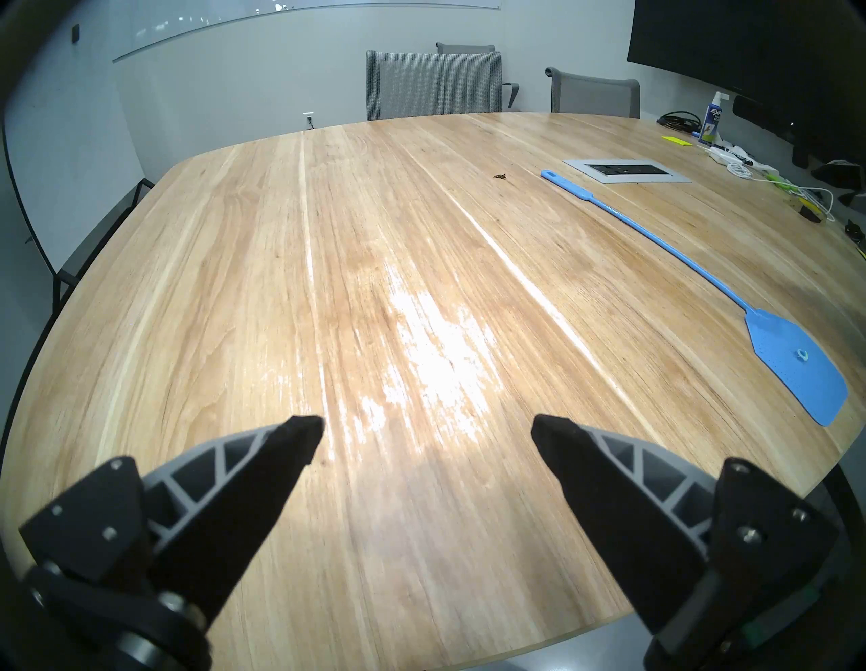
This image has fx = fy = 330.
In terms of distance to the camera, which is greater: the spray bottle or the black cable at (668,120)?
That would be the black cable.

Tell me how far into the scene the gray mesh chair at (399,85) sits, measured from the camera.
About 98.2 centimeters.

